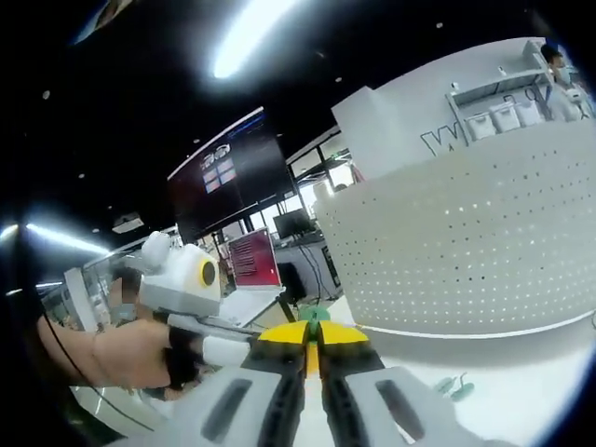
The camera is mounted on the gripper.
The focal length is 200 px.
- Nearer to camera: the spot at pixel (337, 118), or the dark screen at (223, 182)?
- The dark screen at (223, 182).
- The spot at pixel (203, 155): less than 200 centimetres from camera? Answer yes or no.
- Yes.
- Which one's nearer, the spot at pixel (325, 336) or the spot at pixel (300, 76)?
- The spot at pixel (325, 336).
